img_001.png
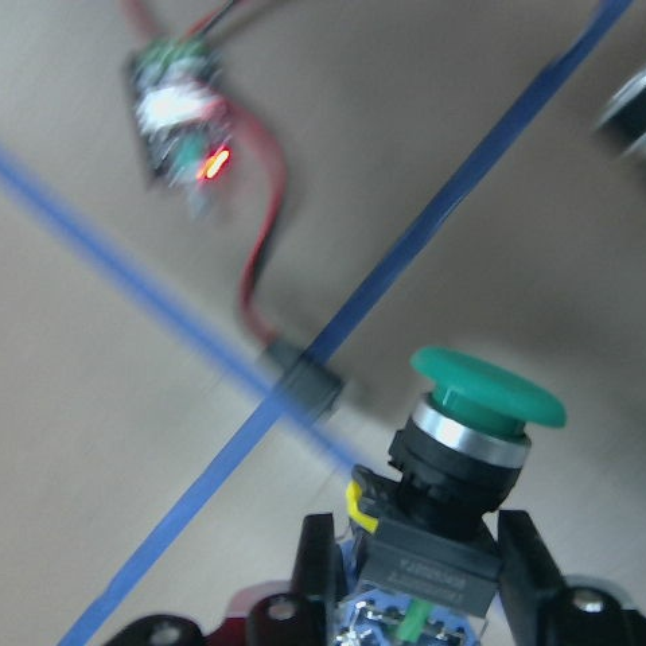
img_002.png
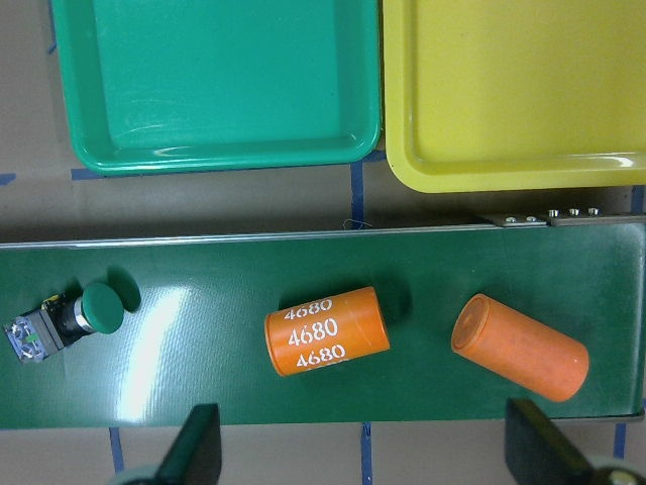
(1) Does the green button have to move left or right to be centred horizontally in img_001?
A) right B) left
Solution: B) left
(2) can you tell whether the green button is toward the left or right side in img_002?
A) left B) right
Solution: A) left
